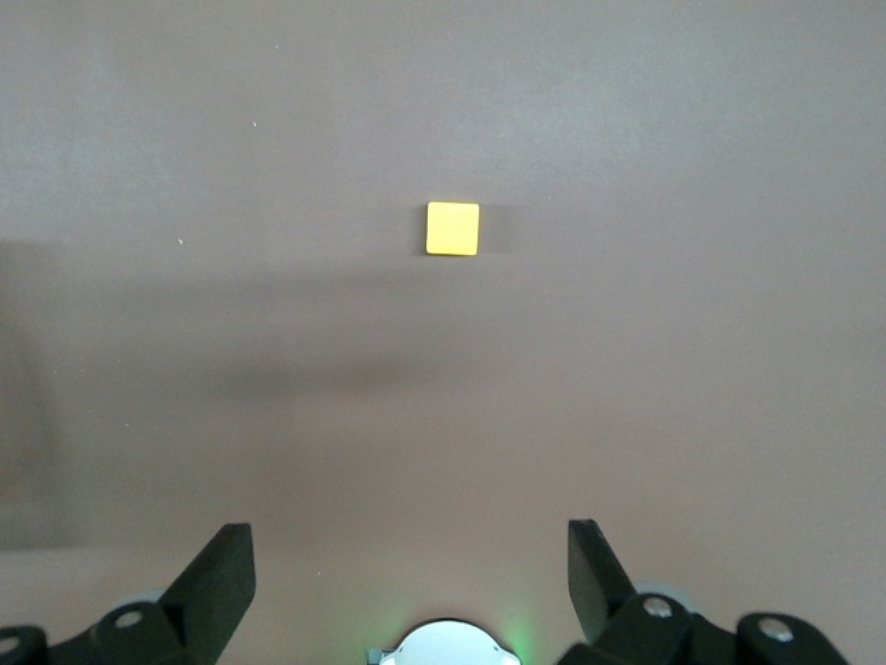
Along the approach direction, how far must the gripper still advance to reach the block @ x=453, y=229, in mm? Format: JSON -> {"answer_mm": 379}
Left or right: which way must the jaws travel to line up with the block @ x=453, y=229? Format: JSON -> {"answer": "right"}
